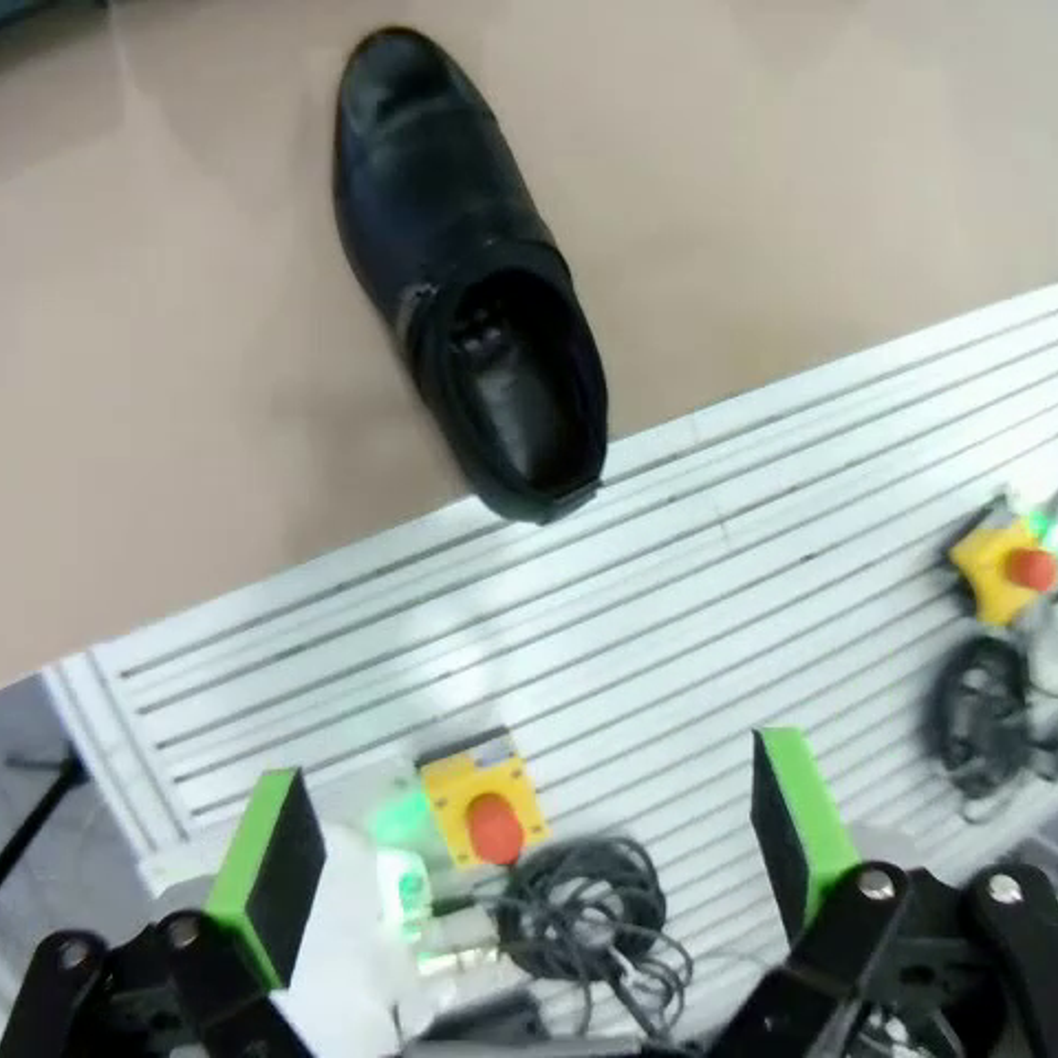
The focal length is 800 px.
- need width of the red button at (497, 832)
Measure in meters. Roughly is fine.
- Roughly 0.04 m.
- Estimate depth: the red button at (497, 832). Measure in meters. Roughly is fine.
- 0.51 m.
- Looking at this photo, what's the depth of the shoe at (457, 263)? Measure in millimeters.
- It's 330 mm away.
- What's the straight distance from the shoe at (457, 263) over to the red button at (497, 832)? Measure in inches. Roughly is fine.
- I get 14 in.
